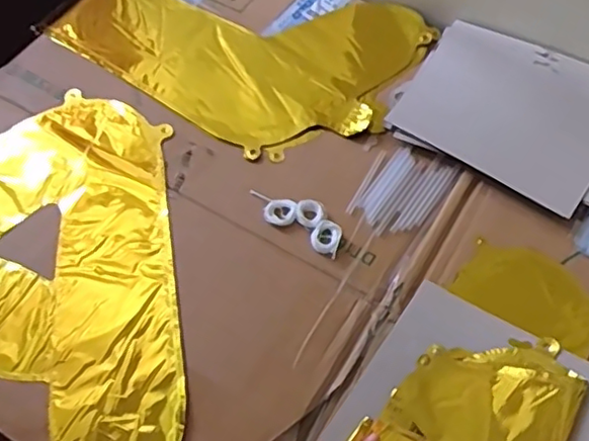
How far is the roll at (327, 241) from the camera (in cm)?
54.9
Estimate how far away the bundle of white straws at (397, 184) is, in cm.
57.9
